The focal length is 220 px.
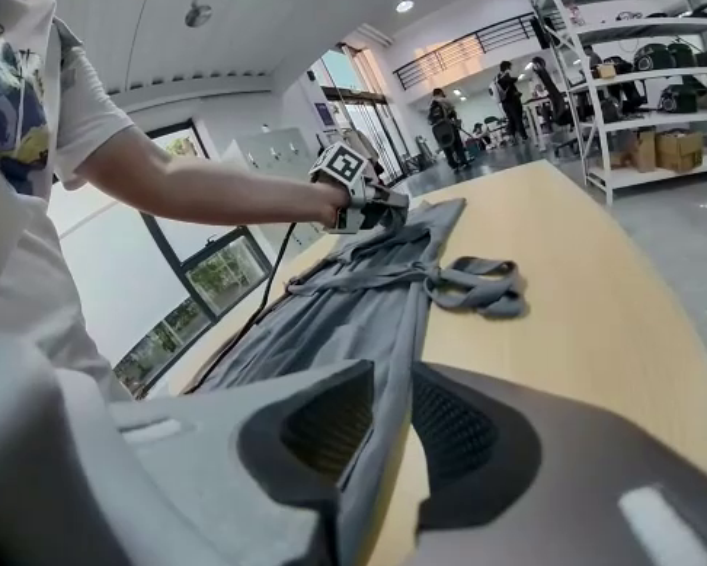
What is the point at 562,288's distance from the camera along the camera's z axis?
16.9cm

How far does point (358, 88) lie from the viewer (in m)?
4.55

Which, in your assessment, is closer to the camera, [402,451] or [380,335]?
[402,451]

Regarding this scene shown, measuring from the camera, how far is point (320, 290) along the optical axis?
466 mm

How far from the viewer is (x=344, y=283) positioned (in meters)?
0.42

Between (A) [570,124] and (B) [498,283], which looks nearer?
(B) [498,283]

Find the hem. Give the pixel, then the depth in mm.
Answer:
(348,274), 428 mm

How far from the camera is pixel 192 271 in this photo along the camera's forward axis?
2.20 meters

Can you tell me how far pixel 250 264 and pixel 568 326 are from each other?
118.41 inches

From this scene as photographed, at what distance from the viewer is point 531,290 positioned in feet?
0.64

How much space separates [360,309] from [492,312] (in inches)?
7.66

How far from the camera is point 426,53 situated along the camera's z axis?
419.0 centimetres

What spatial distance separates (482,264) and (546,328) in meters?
0.13

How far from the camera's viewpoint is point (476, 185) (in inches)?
23.90

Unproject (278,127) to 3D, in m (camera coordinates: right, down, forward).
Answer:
(-1.138, -2.140, 2.631)

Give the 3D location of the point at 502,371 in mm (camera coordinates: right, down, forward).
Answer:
(121, 79, 154)

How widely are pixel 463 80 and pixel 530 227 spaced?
7619mm

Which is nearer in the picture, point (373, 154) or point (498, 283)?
point (498, 283)
